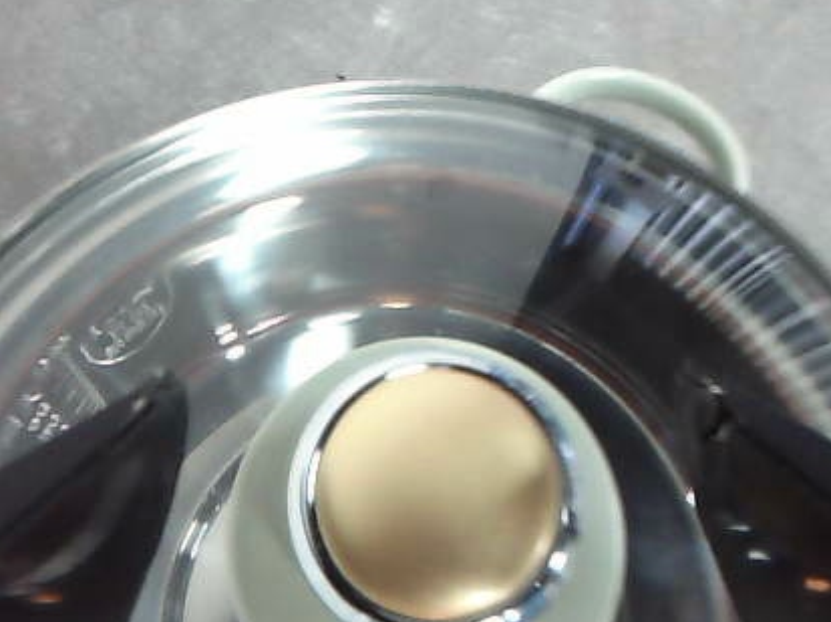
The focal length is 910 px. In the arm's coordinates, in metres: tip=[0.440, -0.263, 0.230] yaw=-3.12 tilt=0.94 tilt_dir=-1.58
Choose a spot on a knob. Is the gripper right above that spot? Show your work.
Knob: at (437, 492)
Where the gripper would land: (428, 429)
Offset right in the image ~ 0.001 m
Offset up in the image ~ -0.010 m
Image right, in the arm's axes = (cos(yaw), sin(yaw)) = (cos(-3.12), sin(-3.12)) = (-1.000, -0.022)
Image up, in the arm's axes = (-sin(yaw), cos(yaw)) = (0.022, -1.000)
Move = offset right * image right + offset up * image up = 0.001 * (-1.000, -0.022) + (-0.010) * (0.022, -1.000) = (-0.001, 0.010) m
Goal = tip + move = (0.440, -0.263) + (-0.001, 0.010) = (0.439, -0.253) m
Length of the move = sqrt((-0.001)**2 + 0.010**2) = 0.010 m
Lined up (within 0.02 m)? 0.010 < 0.02, so yes
